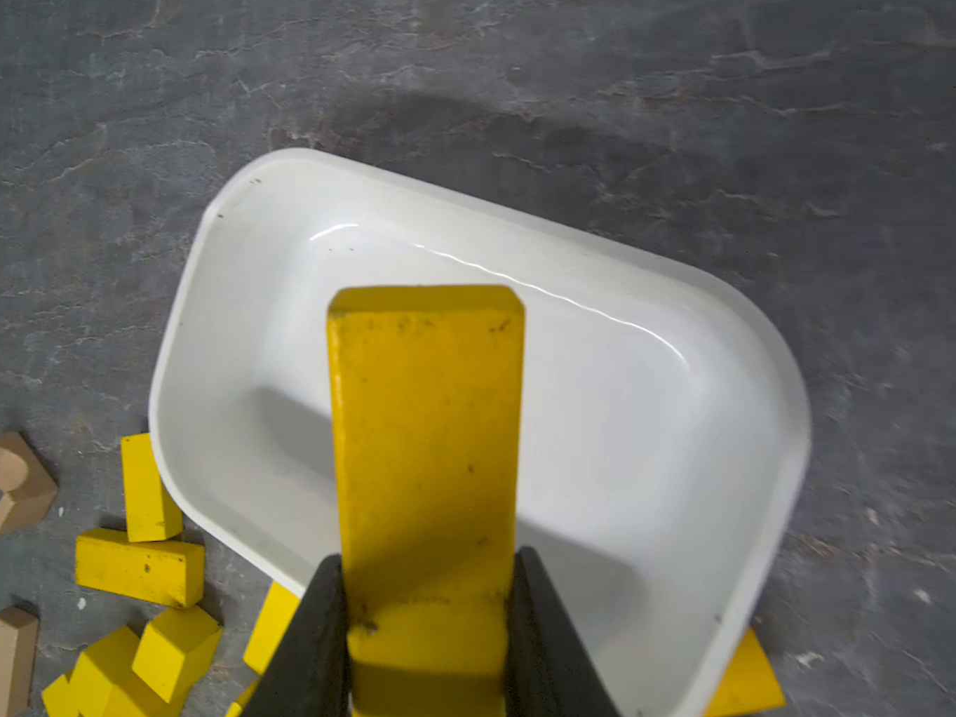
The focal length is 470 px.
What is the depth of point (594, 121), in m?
0.229
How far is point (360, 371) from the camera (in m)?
0.077
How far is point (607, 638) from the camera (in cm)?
20.4
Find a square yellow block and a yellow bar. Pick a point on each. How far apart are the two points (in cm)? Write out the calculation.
Square yellow block: at (179, 640), depth ≈ 26.2 cm
Yellow bar: at (427, 345), depth ≈ 7.7 cm
Gap in the image plane ≈ 21.0 cm
Depth gap = 26.2 − 7.7 = 18.5 cm
Total distance = √(gap in the image plane² + depth gap²) = √(21.0² + 18.5²) = 28.0 cm
